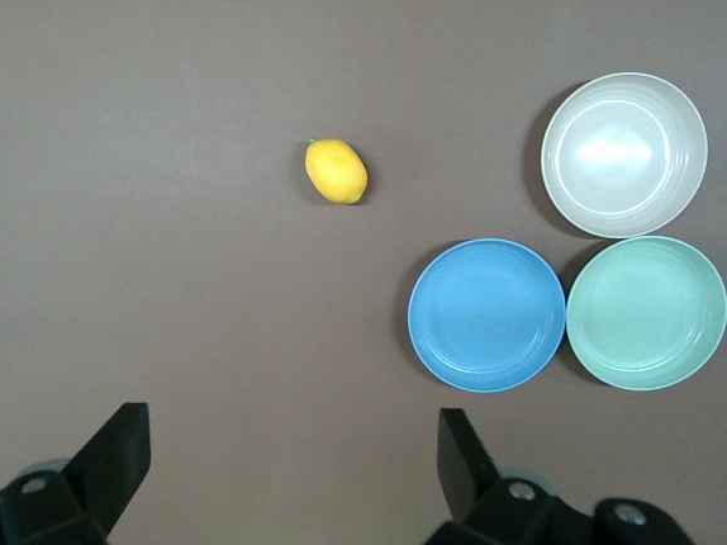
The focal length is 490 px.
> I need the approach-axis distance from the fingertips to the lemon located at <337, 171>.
The along-axis distance from the fingertips to the lemon located at <337, 171> works out to 41.4 cm.
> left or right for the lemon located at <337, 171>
Aligning the TCP with the lemon located at <337, 171> requires a shift to the right.
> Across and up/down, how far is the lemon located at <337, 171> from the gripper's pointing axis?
To line the gripper up with the lemon located at <337, 171> in its own frame, it should move 2.3 cm right and 11.2 cm up.
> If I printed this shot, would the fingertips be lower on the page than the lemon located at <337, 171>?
Yes.
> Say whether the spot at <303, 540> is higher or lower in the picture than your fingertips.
The spot at <303, 540> is lower in the picture.
